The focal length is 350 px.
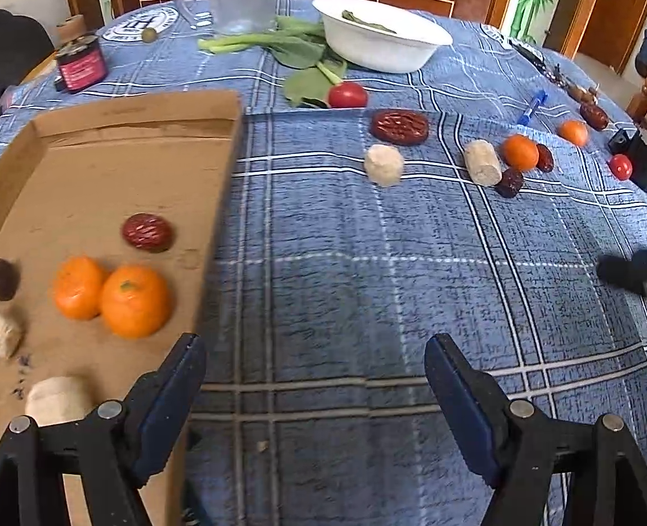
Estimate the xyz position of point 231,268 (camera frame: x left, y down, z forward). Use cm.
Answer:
(5.1, 0.3, 18.6)

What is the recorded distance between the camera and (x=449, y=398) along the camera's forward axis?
9.0 cm

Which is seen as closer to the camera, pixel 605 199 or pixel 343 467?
pixel 343 467

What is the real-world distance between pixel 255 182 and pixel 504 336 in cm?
18.2

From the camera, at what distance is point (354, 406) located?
0.495 feet

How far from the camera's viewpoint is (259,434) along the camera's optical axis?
14.1cm

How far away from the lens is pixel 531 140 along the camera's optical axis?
267 mm

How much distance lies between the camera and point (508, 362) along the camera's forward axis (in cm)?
16.6

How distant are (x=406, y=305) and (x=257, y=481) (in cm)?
11.6

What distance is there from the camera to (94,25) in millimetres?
928

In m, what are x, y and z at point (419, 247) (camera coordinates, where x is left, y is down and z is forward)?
(-0.057, -0.009, 0.202)

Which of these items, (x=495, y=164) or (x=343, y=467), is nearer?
(x=343, y=467)

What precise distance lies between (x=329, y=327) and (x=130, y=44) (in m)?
0.461

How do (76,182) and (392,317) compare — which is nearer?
(392,317)

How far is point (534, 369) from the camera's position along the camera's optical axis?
16.4cm

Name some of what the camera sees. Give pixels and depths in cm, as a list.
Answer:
- shallow cardboard tray [137, 113]: 22.0 cm
- white bowl [385, 33]: 25.3 cm
- dark jar [80, 61]: 26.2 cm

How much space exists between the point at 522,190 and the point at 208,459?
28.0 centimetres

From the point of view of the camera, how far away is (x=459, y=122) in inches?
10.25
